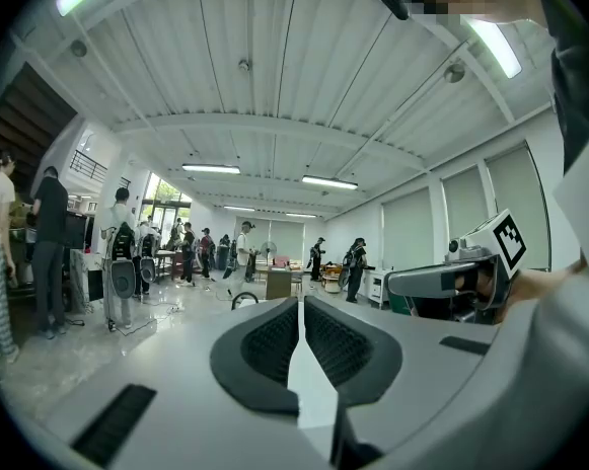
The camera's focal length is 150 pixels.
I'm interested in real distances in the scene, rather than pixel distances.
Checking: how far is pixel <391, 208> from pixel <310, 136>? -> 2.92m
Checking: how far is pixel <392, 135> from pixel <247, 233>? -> 3.23m
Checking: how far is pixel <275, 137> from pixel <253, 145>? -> 0.45m
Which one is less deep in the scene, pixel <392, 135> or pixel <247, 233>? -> pixel <392, 135>
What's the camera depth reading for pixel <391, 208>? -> 3.48m
